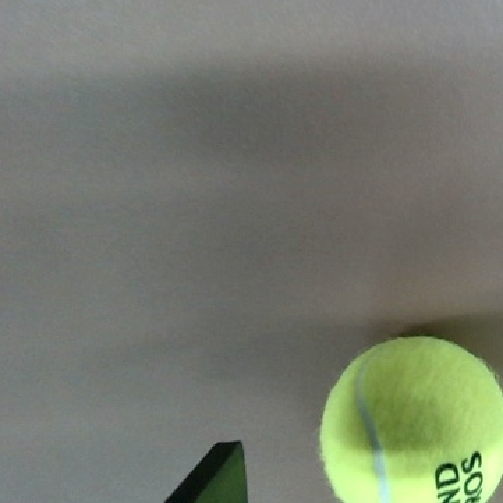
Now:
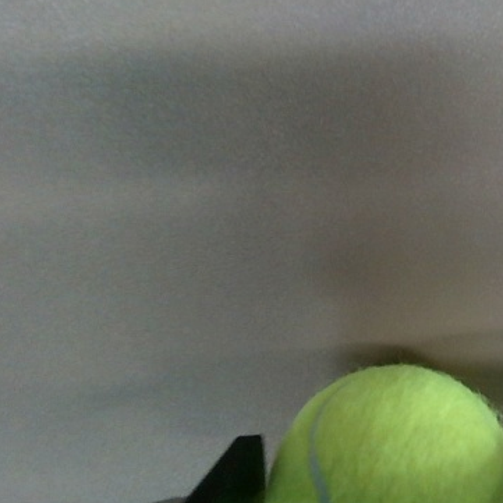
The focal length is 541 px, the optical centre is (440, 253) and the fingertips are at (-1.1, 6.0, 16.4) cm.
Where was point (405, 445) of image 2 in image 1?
[428, 388]
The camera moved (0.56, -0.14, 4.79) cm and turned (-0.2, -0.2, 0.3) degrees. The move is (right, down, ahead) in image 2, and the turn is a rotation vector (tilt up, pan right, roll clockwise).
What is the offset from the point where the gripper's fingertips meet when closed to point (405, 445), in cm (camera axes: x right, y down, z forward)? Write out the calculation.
In image 1: (428, 388)
Lens distortion: small
With the camera's turn undone = (428, 388) rotated by (0.2, 0.2, -0.3) degrees = (431, 386)
Shift in y = 386 - 445 = -59 px
Pixels from centre = 386 - 253 = 133 px
Depth = (focal length × move down - pixels from centre × move ahead) / shift = (541 × (-0.14) - 133 × 4.79) / (-59) = (-75.74 - 637.07) / (-59) = -712.81 / (-59) = 12.1 cm
Right of the camera = (x - centre x) × depth / focal length = (405 - 440) × 12.1 / 541 = -0.8 cm
Down from the camera = (y - centre y) × depth / focal length = (445 - 253) × 12.1 / 541 = 4.3 cm
Offset = (right, down, depth) - fingertips = (-0.8, 4.3, 12.1) - (-1.1, 6.0, 16.4) = (0.3, -1.7, -4.3) cm
Between the fingers? no
